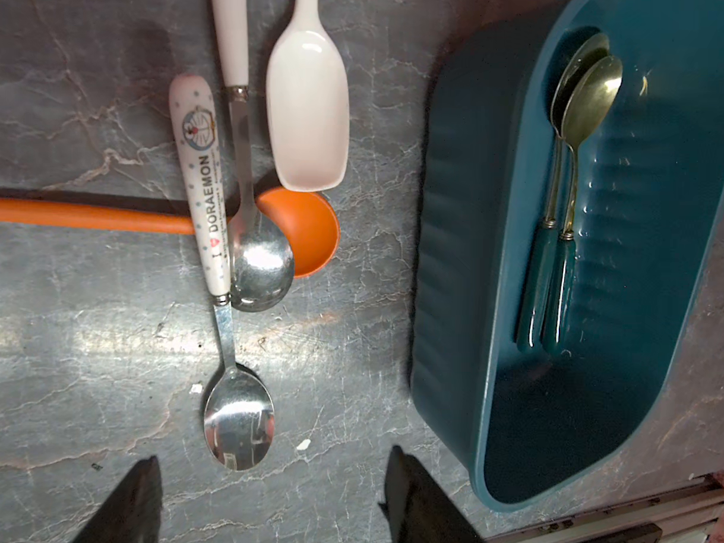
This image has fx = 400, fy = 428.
how far is it the spot at pixel (445,426) to the spot at pixel (657,82)
Answer in millimeters.

215 millimeters

depth from camera for the spot at pixel (723,24)
Answer in millimeters.

216 millimeters

i need the depth for the spot at pixel (47,491)
Answer in millimeters.

159 millimeters

